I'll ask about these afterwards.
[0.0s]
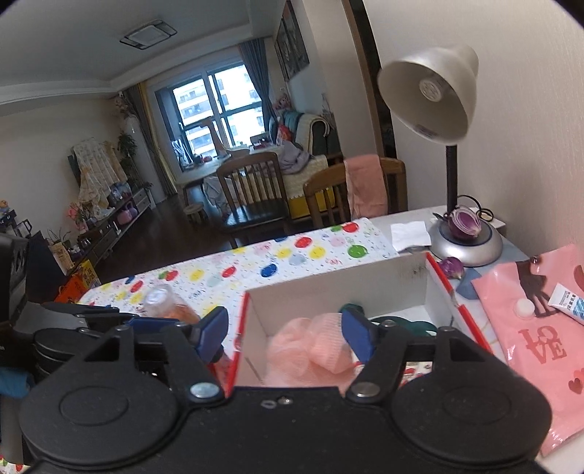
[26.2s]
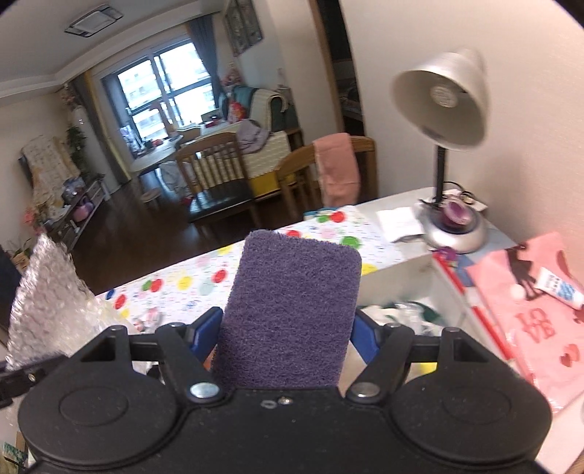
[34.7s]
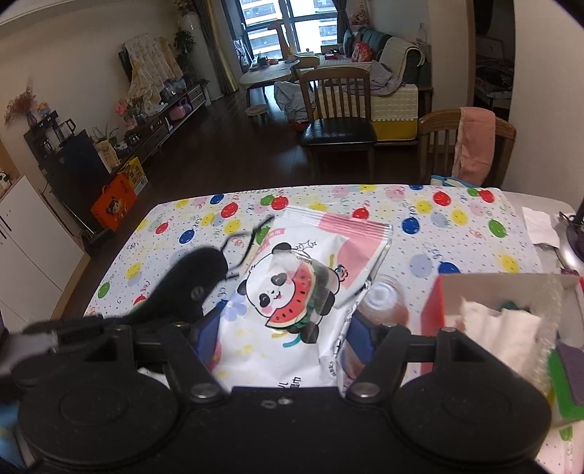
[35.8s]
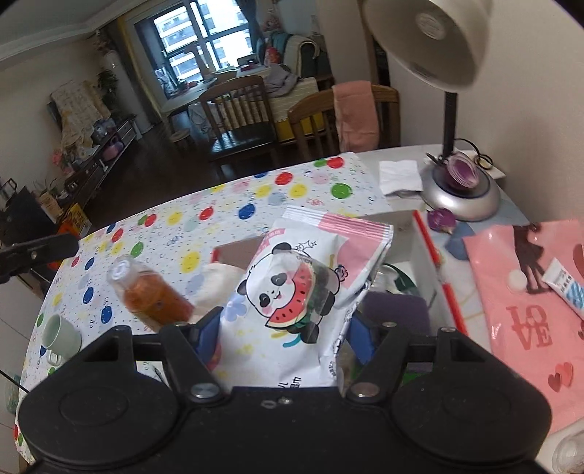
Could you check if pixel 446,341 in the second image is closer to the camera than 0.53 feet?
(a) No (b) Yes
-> b
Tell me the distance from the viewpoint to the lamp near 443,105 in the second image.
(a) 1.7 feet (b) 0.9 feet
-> b
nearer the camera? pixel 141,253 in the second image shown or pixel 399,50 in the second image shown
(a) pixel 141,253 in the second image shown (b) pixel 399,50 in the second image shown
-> b
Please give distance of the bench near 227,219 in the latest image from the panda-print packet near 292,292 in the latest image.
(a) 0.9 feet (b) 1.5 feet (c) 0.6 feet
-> b
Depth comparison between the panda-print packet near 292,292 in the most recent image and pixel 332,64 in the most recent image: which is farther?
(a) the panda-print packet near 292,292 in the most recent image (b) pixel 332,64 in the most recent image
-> b
